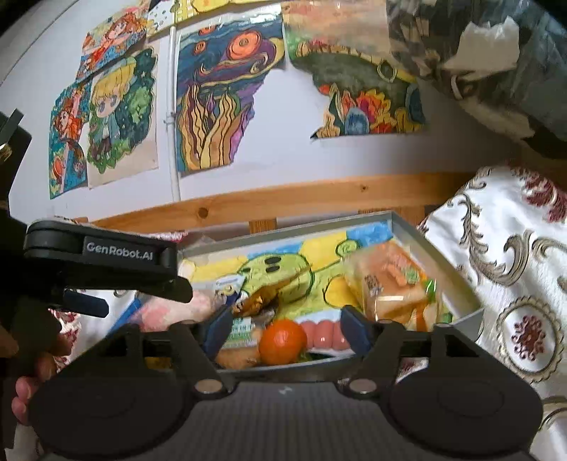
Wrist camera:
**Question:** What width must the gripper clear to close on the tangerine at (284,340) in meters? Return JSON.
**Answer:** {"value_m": 0.033}

